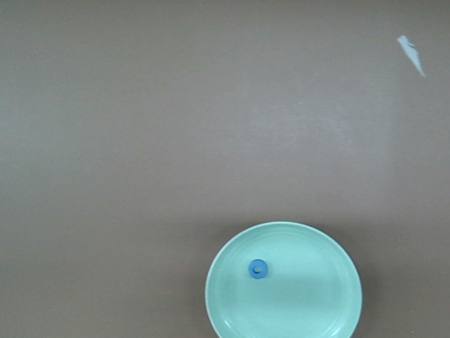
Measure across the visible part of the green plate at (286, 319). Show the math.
Real span ≈ 19.7 cm
Edge pixels: (205, 296), (361, 296)
Span in pixels = 361 - 205 = 156 px
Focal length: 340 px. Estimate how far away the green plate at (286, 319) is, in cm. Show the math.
Distance from the camera = focal length × real span / span in pixels = 340 × 19.7 / 156 = 42.9 cm
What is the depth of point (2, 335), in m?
0.504
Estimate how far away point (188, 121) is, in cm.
43.9
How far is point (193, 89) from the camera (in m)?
0.432
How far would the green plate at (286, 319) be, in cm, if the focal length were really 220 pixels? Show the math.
Distance from the camera = focal length × real span / span in pixels = 220 × 19.7 / 156 = 27.8 cm
